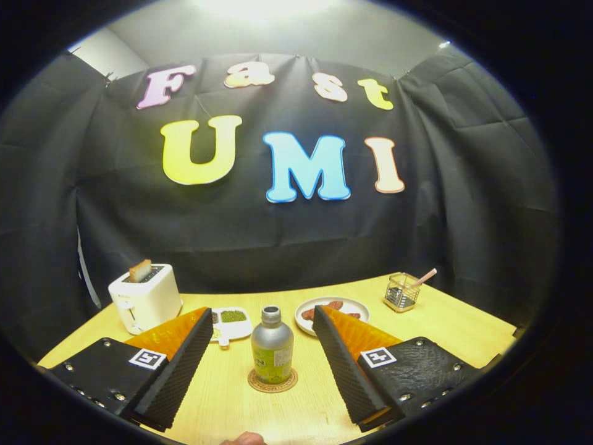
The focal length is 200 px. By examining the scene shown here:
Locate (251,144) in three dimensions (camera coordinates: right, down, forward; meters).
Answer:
(-0.159, -0.338, 0.701)

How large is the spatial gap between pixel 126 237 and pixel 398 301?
96.4 centimetres

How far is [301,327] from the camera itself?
0.418 meters

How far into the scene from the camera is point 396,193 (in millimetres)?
876

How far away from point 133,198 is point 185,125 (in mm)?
387

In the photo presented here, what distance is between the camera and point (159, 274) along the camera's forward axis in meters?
0.392

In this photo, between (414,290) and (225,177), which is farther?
(225,177)

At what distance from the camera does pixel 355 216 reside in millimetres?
817

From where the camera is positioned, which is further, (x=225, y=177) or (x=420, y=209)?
(x=420, y=209)

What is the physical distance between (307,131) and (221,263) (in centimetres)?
69.0

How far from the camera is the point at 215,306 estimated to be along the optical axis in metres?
0.527

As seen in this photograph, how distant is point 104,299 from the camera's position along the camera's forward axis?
0.520 meters

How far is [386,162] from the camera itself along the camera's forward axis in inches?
33.84

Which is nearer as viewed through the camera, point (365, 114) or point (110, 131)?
point (110, 131)

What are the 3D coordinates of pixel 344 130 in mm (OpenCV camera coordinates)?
(232, -472, 809)

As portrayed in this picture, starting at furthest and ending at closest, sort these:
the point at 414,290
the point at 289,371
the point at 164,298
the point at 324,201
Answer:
the point at 324,201 → the point at 414,290 → the point at 164,298 → the point at 289,371

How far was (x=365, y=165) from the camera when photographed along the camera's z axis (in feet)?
2.723

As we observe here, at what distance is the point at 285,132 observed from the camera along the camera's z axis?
740 millimetres

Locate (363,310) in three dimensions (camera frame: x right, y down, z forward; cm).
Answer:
(18.7, 26.2, 47.2)

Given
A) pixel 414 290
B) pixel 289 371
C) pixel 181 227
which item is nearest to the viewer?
pixel 289 371

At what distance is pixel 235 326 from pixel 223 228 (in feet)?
1.279

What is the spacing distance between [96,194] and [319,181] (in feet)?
3.057

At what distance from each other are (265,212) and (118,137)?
0.759 meters
